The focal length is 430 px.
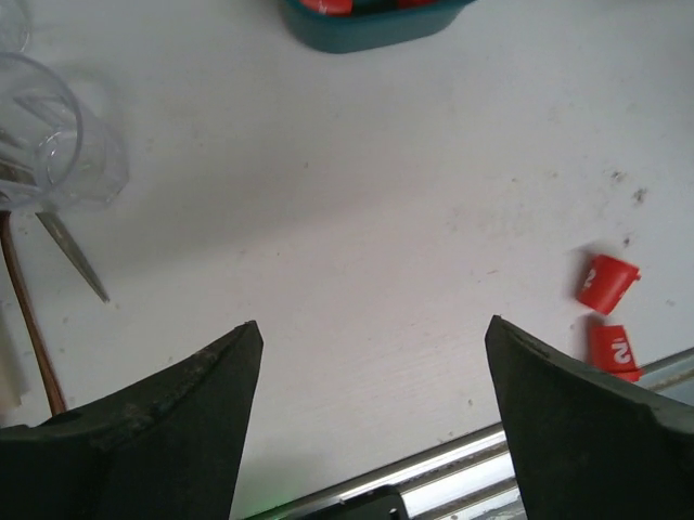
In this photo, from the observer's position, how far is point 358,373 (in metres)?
0.331

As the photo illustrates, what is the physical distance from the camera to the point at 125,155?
0.312 m

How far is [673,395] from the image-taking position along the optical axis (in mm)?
355

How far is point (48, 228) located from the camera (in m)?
0.305

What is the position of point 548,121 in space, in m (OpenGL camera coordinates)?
(0.166, 0.116, -0.350)

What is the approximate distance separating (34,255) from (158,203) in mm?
96

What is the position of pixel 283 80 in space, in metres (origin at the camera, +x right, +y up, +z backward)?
(-0.050, 0.140, -0.327)

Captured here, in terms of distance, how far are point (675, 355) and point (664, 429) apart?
1.250 feet

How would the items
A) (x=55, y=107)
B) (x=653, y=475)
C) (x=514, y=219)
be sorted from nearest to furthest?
(x=653, y=475)
(x=55, y=107)
(x=514, y=219)

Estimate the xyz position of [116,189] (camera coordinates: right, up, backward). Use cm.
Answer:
(-16.6, 5.2, -30.2)

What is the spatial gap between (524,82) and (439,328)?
215 mm

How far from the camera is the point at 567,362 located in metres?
0.099

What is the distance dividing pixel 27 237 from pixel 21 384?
0.346 feet

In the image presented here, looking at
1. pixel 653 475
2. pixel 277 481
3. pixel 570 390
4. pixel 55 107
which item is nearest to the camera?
pixel 653 475

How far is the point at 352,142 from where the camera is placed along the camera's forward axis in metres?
0.333

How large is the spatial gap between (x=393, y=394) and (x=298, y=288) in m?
0.112

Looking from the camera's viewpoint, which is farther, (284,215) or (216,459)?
(284,215)

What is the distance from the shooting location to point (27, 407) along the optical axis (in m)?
0.302

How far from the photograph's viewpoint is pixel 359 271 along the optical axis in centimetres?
33.2

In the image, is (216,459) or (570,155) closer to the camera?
(216,459)

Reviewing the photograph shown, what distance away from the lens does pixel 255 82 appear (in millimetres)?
325

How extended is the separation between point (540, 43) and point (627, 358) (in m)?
0.263

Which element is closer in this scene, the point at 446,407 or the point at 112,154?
the point at 112,154
